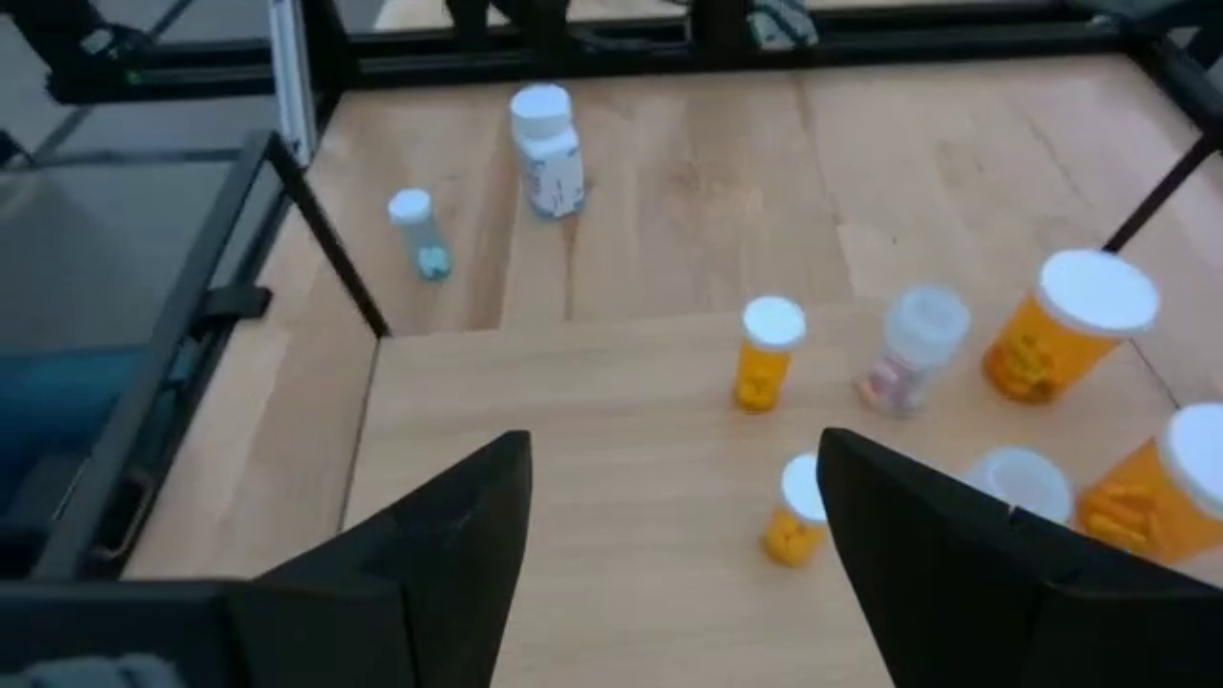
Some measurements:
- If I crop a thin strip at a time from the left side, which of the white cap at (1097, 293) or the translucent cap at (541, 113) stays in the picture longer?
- The white cap
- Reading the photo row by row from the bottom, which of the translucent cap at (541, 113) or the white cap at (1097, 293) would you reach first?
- The white cap
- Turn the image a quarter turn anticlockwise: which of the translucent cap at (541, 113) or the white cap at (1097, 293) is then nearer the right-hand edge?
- The white cap
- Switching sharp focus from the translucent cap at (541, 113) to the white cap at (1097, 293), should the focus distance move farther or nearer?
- Nearer
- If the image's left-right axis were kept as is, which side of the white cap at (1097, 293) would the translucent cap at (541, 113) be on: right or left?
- Left
